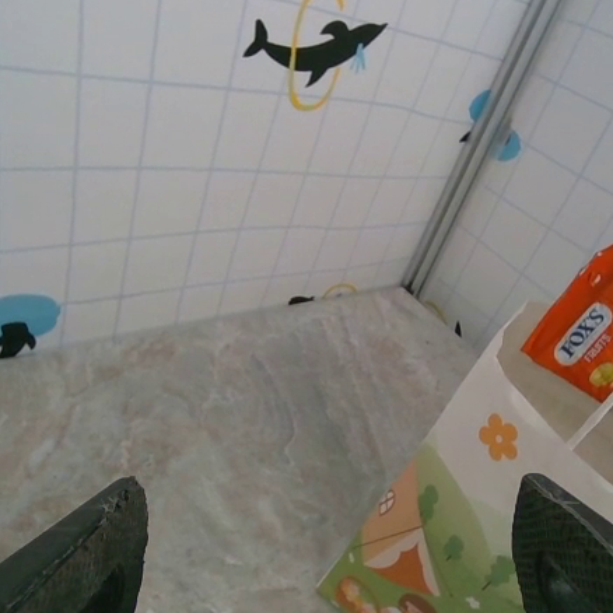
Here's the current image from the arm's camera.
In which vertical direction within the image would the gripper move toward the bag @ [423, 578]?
down
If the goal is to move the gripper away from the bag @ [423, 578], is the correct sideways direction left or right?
left
